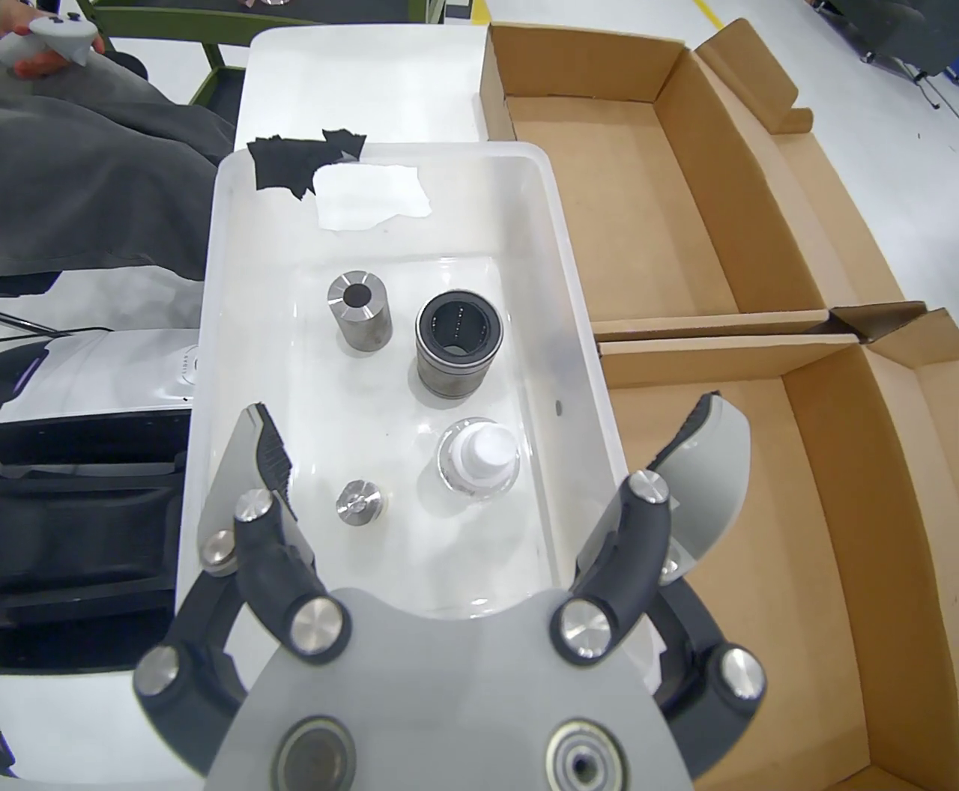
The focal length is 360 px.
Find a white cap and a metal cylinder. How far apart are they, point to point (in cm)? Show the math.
White cap: at (484, 452), depth: about 12.8 cm
Metal cylinder: at (357, 303), depth: about 24.3 cm
Gap in the image plane: about 11.2 cm
Depth gap = 24.3 - 12.8 = 11.5 cm
Straight-line distance = sqrt(gap in the image plane^2 + depth gap^2) = sqrt(11.2^2 + 11.5^2) = 16.1 cm
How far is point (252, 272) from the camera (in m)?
0.226
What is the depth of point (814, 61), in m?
1.785
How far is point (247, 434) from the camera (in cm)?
10.0
